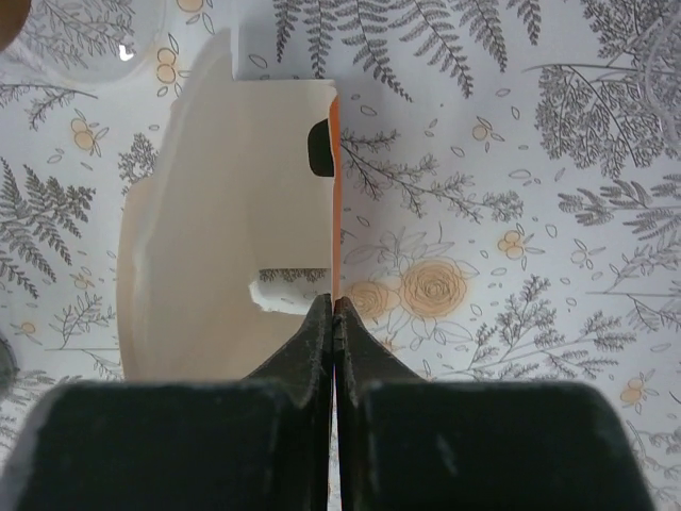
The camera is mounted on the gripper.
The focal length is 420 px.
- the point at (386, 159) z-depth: 223 millimeters
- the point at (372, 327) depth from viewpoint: 264 millimeters
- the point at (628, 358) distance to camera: 264 millimeters
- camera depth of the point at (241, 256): 224 millimeters
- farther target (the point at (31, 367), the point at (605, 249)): the point at (31, 367)
